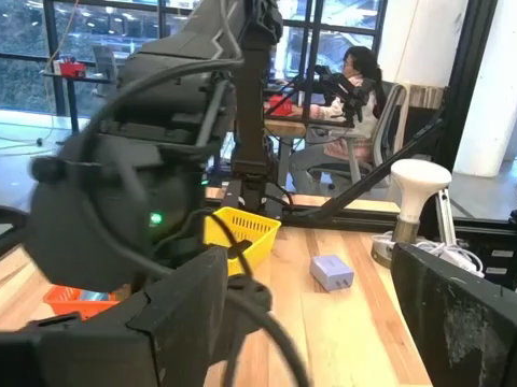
To line the gripper up with the red basket @ x=60, y=297 in its own frame, it must move 18.0 centimeters down.
The along-axis distance from the fingertips to the red basket @ x=60, y=297 works out to 22.4 centimeters.
The red basket @ x=60, y=297 is positioned to the gripper's left.
